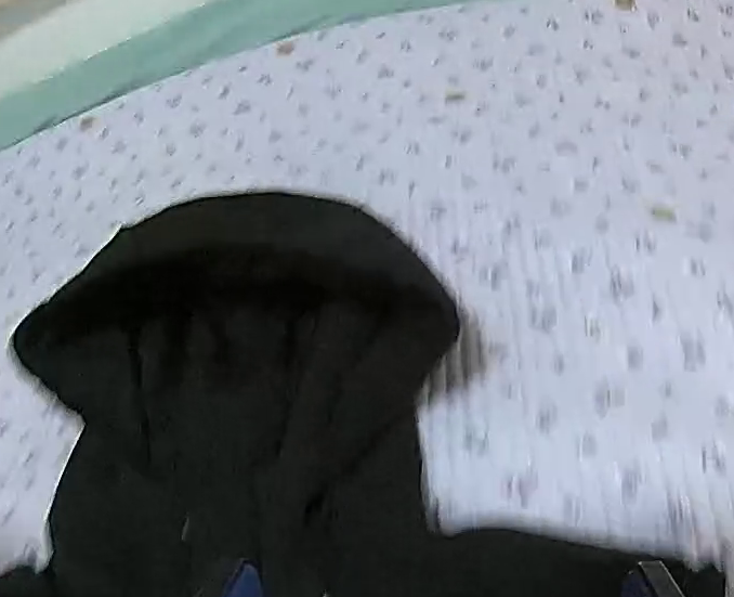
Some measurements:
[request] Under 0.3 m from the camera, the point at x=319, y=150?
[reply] no
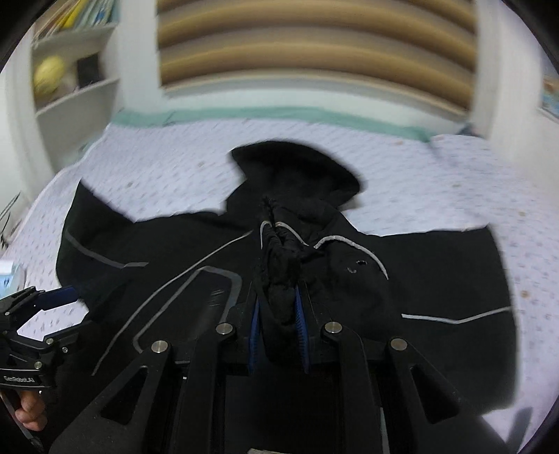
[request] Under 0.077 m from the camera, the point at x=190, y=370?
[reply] yes
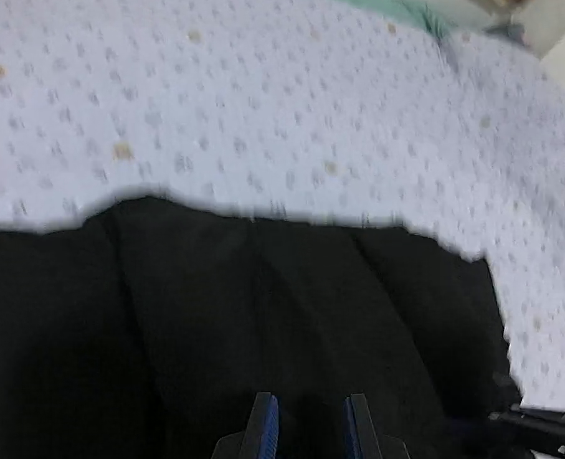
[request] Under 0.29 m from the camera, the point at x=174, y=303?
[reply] yes
